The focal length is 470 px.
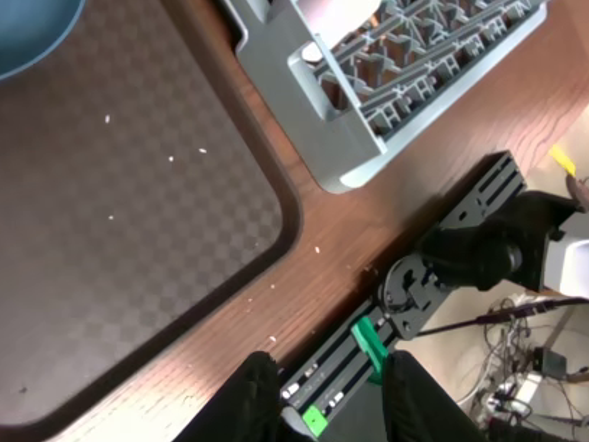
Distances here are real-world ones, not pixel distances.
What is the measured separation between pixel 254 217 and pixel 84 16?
0.21m

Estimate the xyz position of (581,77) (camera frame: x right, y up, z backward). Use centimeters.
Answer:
(48.9, 24.5, -75.8)

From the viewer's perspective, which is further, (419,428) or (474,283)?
(474,283)

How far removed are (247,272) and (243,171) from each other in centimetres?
9.0

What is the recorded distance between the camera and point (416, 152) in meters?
0.54

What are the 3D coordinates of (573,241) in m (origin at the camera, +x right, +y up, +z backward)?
(0.222, -0.017, -0.357)

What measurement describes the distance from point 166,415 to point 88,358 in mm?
76

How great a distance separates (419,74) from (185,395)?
0.35 m

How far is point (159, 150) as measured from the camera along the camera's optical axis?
39.1 centimetres

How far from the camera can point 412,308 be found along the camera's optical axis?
1.570 ft

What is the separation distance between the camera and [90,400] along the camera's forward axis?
34.9 cm

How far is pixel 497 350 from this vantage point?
6.031 feet

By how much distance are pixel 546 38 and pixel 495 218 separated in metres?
0.48

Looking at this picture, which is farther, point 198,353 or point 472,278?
point 472,278

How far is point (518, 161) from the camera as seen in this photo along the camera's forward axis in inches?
25.37

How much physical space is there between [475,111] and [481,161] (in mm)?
66

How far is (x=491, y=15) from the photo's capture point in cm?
60.2

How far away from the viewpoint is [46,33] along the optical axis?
1.084 ft

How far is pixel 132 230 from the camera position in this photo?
37.5 centimetres

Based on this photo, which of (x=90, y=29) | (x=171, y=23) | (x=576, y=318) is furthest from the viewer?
(x=576, y=318)

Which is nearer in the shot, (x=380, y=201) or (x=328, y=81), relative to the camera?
(x=328, y=81)

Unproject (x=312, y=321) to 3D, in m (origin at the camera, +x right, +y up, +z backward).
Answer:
(0.018, -0.096, -0.451)

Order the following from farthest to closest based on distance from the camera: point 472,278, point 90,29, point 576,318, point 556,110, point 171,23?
1. point 576,318
2. point 556,110
3. point 472,278
4. point 171,23
5. point 90,29
